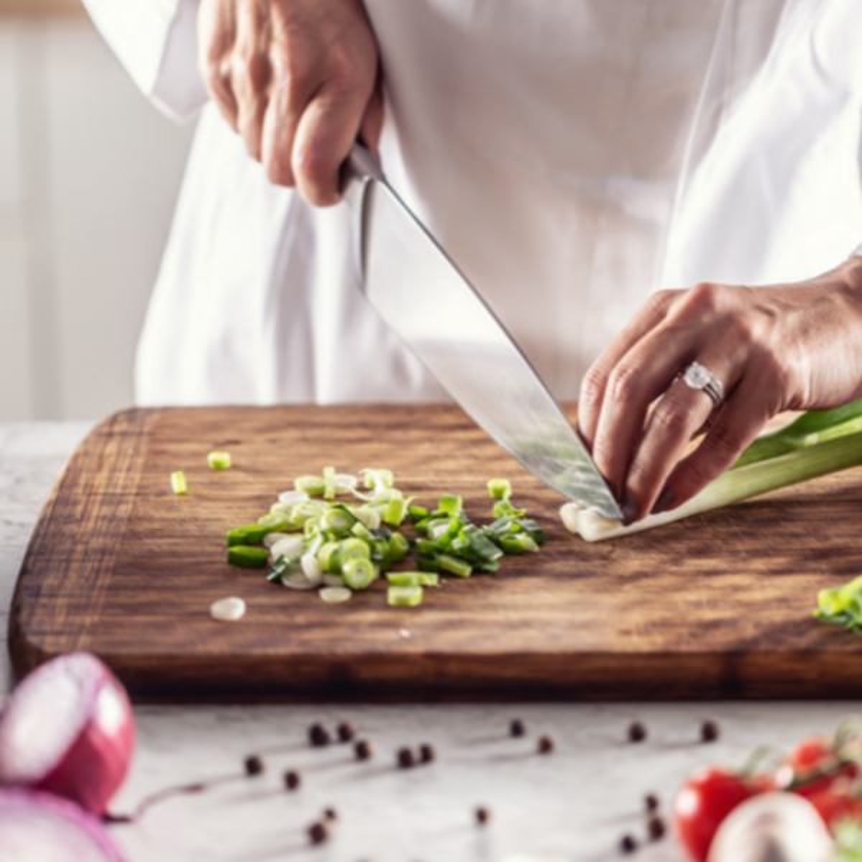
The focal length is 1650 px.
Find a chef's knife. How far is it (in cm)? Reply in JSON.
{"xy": [463, 336], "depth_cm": 70.7}
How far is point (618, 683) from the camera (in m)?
0.576
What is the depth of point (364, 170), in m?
0.733
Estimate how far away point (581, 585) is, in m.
0.629
